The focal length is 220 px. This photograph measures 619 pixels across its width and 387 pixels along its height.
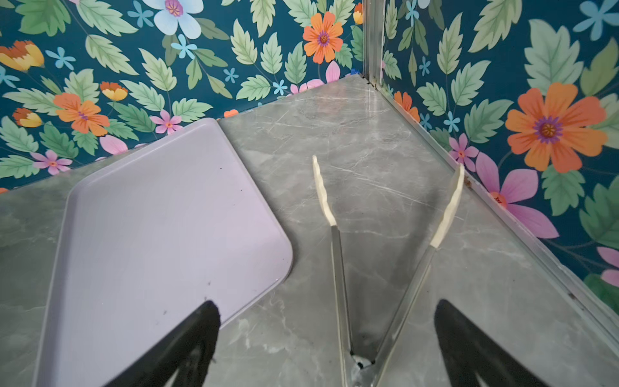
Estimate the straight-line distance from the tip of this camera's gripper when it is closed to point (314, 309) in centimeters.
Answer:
14.0

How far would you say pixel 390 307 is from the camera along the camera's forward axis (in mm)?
210

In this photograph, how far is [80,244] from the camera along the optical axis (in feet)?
1.03

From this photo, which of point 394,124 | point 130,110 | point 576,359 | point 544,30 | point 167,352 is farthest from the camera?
point 130,110

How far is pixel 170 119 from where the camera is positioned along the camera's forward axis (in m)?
0.46

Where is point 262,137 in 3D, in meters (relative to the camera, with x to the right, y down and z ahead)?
(-0.112, -0.084, 0.398)

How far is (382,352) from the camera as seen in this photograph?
0.19 meters

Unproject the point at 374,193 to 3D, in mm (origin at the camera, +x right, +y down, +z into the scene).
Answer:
(67, 8, 290)

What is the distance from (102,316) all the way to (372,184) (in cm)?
35.2

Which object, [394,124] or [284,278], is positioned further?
[394,124]

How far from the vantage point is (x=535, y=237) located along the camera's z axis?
0.27 metres

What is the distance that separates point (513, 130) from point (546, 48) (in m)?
0.08

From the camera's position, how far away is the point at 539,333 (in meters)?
0.18

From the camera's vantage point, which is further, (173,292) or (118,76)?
(118,76)

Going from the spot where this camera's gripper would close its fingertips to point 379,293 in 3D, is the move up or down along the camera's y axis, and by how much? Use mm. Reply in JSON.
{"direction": "down", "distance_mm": 50}

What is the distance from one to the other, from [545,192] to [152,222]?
51.2 centimetres

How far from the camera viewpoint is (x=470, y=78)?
0.30 meters

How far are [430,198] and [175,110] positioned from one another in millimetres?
502

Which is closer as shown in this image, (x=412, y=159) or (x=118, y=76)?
(x=412, y=159)

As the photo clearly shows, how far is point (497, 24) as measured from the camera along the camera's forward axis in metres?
0.25

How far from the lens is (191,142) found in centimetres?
41.7

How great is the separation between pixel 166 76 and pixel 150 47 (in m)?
0.05

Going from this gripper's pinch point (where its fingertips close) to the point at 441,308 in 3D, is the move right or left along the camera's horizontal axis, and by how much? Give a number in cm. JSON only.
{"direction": "right", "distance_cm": 4.4}

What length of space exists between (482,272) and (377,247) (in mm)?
102

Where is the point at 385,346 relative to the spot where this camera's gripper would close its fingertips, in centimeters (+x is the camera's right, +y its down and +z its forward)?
(5.4, 8.1, 9.6)

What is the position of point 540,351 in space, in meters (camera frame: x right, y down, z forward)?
(0.174, 0.125, 0.174)

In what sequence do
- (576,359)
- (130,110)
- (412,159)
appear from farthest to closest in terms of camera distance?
(130,110) > (412,159) > (576,359)
